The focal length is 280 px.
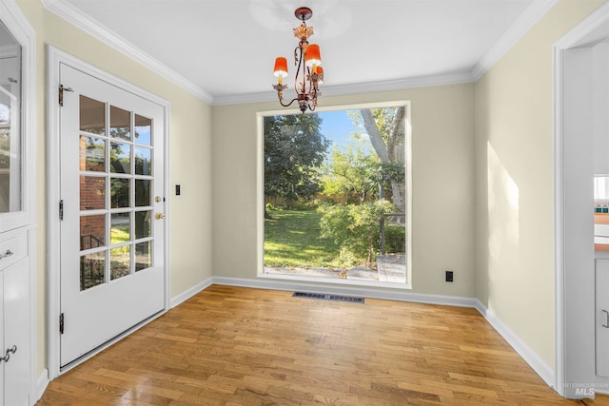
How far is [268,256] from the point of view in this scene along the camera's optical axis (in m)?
3.79

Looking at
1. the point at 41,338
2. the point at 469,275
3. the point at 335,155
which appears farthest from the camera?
the point at 335,155

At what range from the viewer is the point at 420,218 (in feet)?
10.1

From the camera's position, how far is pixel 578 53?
1625 millimetres

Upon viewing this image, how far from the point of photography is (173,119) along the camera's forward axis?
9.80 feet

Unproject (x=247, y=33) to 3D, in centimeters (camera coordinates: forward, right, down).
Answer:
(219, -44, -131)

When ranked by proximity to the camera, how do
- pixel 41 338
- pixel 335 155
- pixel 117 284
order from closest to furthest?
pixel 41 338 → pixel 117 284 → pixel 335 155

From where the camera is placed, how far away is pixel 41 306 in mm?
1752

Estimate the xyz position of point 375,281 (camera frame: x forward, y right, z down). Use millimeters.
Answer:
(3314, 827, 921)

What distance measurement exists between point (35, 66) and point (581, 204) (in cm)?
327

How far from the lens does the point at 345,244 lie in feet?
11.7

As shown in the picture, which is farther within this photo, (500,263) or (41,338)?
(500,263)

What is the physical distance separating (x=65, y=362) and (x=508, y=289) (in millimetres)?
3309

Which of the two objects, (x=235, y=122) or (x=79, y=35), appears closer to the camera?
(x=79, y=35)

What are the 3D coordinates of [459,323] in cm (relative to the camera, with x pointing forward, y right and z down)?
(260, 141, 111)

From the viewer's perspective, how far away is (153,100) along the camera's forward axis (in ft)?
8.85

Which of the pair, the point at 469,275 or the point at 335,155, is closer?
the point at 469,275

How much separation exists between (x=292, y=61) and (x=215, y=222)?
2188 mm

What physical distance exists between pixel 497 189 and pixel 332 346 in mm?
1944

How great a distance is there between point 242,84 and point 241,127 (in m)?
0.58

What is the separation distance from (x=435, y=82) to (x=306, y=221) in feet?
7.00

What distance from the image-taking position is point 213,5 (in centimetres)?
187

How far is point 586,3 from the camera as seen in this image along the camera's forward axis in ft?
4.87
